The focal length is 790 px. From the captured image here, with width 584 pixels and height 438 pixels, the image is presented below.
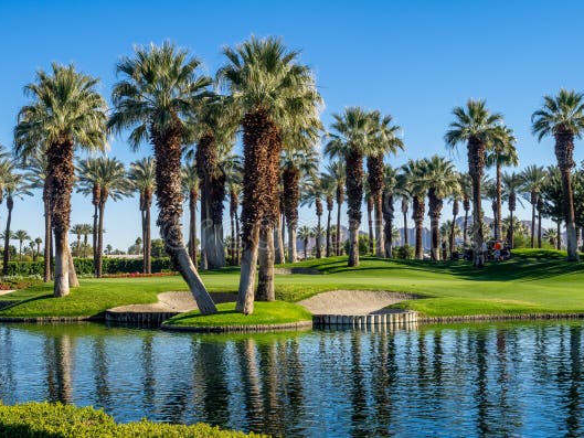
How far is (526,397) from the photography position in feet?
78.3

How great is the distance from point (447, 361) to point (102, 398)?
538 inches

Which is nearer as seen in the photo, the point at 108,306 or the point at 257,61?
the point at 257,61

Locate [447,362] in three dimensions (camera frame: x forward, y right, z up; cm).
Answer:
(3103, 616, -568)

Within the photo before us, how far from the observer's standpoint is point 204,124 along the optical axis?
4880 centimetres

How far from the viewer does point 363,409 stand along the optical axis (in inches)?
892

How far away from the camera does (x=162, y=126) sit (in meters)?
46.8

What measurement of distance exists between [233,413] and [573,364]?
1457 cm

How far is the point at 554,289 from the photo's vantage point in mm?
62303

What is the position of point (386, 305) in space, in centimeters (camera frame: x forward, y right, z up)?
(5428, 655, -594)

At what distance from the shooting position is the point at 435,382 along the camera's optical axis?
26784 mm

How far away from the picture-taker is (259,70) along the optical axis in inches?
1771

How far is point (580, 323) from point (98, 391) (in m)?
29.2

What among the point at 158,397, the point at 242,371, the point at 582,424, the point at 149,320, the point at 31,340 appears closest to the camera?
the point at 582,424

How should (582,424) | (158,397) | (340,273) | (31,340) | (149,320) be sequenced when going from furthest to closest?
(340,273) → (149,320) → (31,340) → (158,397) → (582,424)

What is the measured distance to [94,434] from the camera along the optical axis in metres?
12.1

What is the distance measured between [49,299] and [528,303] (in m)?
32.9

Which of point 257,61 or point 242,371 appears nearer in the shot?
point 242,371

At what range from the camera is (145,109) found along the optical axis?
4793cm

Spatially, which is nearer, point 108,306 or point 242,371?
point 242,371

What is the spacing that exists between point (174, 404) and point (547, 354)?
1675 centimetres

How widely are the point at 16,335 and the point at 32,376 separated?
1482cm

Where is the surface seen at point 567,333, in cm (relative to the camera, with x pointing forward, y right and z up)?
(3994, 1415, -589)
